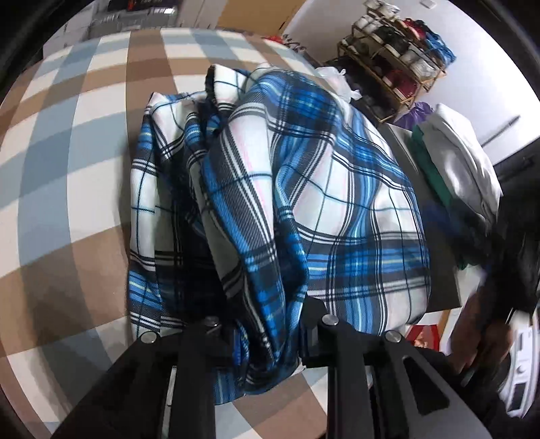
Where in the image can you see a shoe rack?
[396,60]

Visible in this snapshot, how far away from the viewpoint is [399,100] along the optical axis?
89.6 centimetres

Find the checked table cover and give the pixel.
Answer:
(68, 169)

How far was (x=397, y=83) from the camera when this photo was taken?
844 mm

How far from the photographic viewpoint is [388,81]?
2.866 ft
